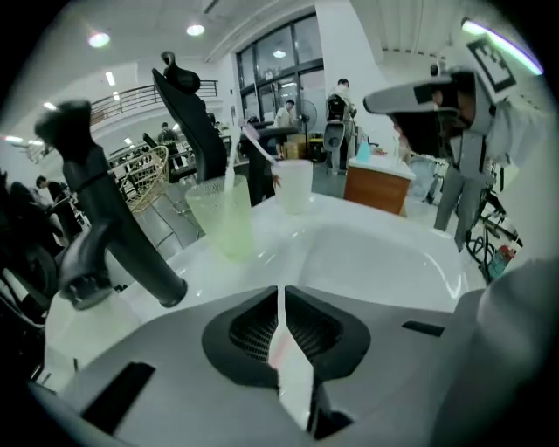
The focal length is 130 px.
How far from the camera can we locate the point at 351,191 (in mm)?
806

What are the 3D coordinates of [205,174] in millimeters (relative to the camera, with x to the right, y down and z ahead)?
(-293, -191, 461)

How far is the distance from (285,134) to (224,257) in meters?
0.409

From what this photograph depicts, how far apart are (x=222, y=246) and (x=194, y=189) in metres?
0.087

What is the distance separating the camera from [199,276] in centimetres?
15.1

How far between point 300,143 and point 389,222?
329.6 centimetres

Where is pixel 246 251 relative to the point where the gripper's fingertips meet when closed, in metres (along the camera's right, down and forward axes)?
(-0.056, -0.012, 0.072)

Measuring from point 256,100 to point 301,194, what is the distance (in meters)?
5.231

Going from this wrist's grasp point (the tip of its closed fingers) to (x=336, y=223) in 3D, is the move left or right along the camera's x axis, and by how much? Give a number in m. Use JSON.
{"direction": "right", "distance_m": 0.093}

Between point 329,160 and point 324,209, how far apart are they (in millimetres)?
2685

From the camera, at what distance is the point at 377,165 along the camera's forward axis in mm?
649

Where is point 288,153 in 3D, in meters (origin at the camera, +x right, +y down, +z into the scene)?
(0.213, -1.798, 3.163)

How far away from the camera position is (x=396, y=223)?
0.670 feet

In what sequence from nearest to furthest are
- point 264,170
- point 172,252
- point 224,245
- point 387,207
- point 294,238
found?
point 224,245 → point 294,238 → point 264,170 → point 387,207 → point 172,252

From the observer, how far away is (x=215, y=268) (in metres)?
0.163

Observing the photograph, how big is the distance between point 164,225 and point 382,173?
6.388 ft

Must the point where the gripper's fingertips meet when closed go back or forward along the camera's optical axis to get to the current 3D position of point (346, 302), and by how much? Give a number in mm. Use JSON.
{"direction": "back", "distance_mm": 37}

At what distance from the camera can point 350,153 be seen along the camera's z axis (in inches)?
71.04

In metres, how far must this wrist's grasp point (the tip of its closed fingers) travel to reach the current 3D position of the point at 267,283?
0.055

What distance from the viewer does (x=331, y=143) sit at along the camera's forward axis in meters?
1.749

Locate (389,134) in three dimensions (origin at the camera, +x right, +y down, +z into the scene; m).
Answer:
(2.246, -1.841, 1.949)

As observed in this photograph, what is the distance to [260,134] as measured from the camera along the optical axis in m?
0.366

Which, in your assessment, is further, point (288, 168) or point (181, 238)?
point (181, 238)

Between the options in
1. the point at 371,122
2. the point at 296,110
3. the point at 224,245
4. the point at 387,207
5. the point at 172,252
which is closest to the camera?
the point at 224,245

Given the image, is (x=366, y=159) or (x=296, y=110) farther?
(x=296, y=110)

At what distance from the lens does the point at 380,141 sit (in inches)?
84.08

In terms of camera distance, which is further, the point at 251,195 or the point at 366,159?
the point at 366,159
